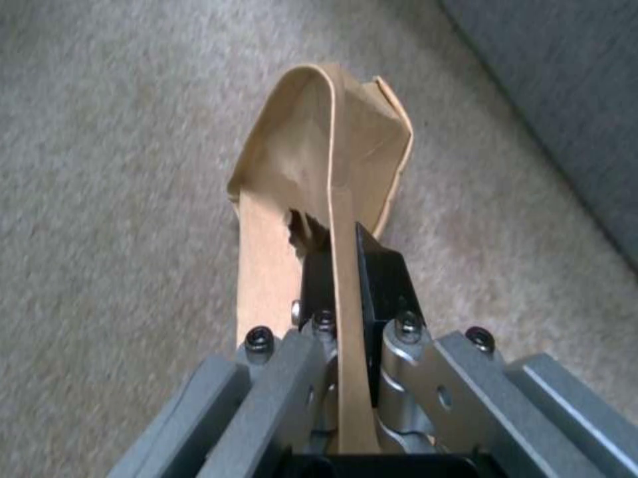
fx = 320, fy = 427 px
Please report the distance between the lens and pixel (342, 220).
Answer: around 11.9 cm
